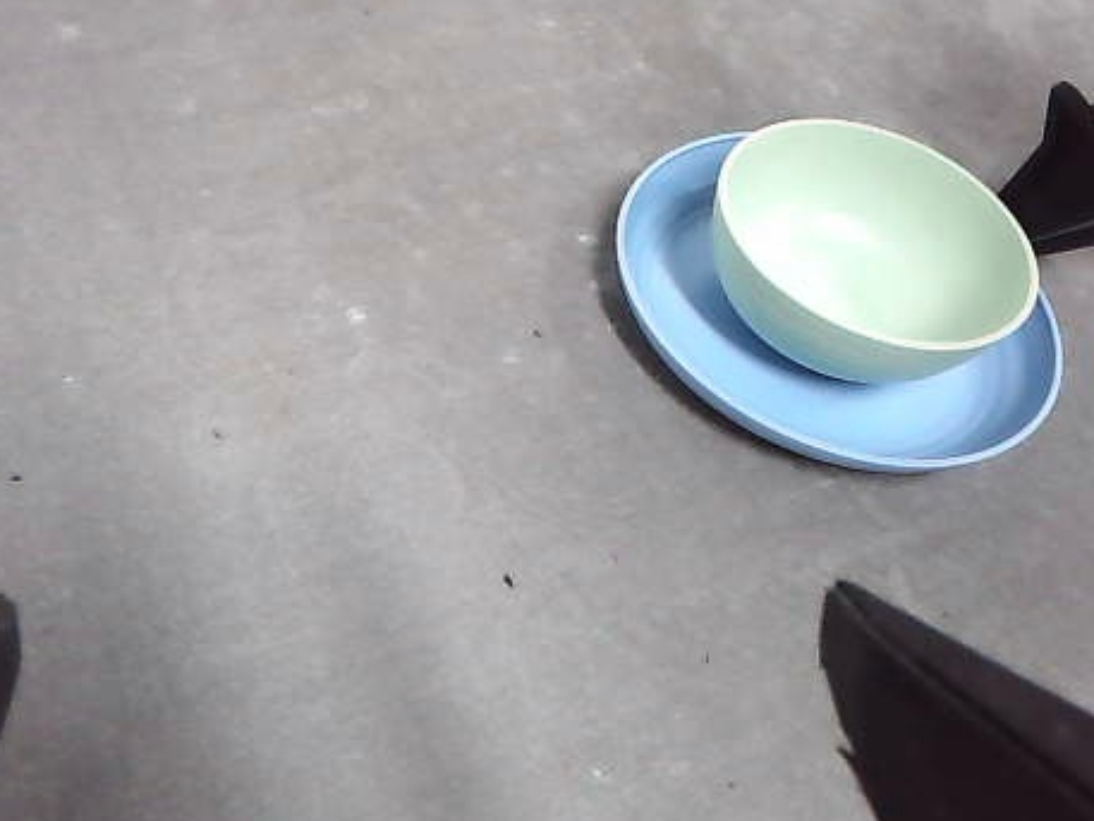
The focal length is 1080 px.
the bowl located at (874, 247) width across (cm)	13.2
